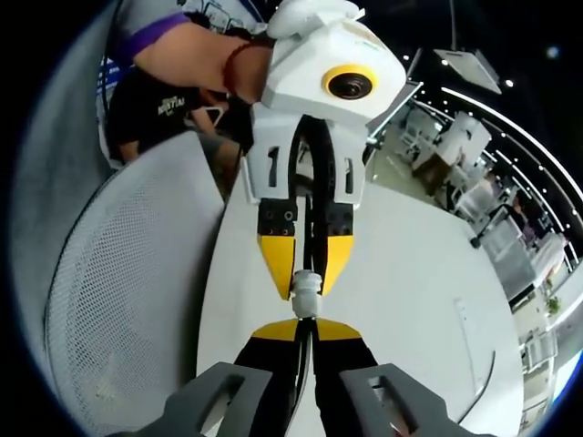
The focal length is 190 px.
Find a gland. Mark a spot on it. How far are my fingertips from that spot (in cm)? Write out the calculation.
Where the fingertips would meet: pixel (305, 315), depth ≈ 12.5 cm
Gland: pixel (307, 295), depth ≈ 11.8 cm
Forward = object depth − fingertip depth = 11.8 − 12.5 = -0.7 cm
Right of the fingertips ≈ 0.1 cm
Down from the fingertips ≈ -1.8 cm
Straight-line distance = √(forward² + right² + down²) = √((-0.7)² + 0.1² + (-1.8)²) = 1.9 cm
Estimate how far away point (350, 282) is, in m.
0.329
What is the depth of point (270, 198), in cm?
11.5
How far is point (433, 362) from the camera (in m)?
0.240
